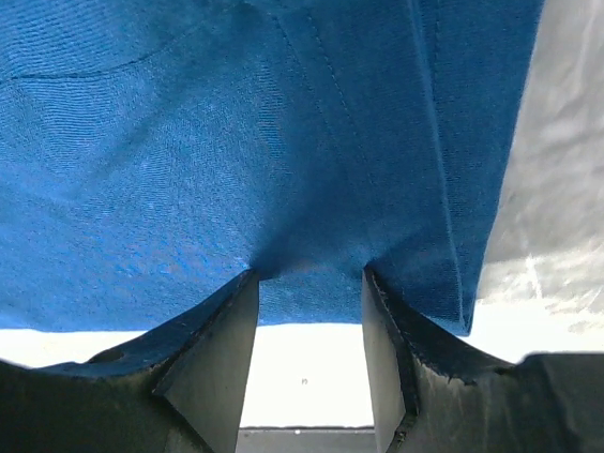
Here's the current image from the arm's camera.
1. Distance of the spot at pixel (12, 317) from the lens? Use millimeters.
The estimated depth of the spot at pixel (12, 317) from the camera is 214 mm.
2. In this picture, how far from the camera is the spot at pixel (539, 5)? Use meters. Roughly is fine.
From the lens, the spot at pixel (539, 5) is about 0.08 m away.
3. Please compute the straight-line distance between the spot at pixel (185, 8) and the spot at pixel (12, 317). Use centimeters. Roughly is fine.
The distance separating the spot at pixel (185, 8) and the spot at pixel (12, 317) is roughly 19 cm.
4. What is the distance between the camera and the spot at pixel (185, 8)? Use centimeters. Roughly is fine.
The spot at pixel (185, 8) has a depth from the camera of 9 cm.
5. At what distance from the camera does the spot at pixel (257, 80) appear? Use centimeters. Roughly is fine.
Along the camera's viewing axis, the spot at pixel (257, 80) is 10 cm out.
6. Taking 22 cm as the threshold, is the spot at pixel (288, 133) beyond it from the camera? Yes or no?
No
